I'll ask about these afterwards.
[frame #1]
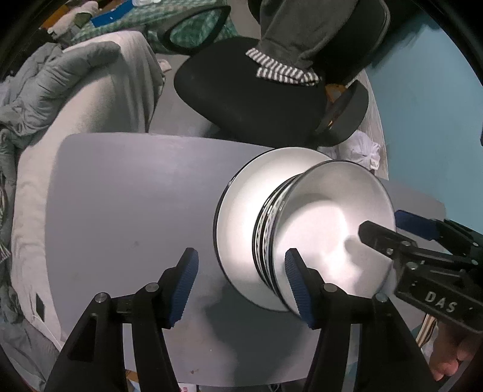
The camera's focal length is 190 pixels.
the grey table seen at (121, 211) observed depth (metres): 0.198
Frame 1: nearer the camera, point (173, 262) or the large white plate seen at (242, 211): large white plate seen at (242, 211)
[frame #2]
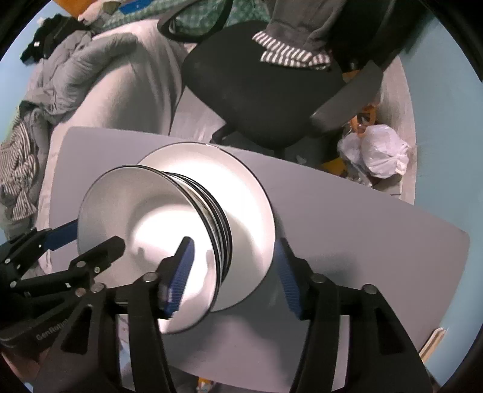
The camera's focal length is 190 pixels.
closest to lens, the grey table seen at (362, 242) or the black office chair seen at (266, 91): grey table
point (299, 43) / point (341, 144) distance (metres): 0.400
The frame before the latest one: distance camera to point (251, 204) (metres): 0.180
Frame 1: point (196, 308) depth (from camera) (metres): 0.202
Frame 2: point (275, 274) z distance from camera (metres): 0.202
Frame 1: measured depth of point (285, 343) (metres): 0.214
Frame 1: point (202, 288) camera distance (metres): 0.206
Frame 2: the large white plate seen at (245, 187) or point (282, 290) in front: large white plate seen at (245, 187)
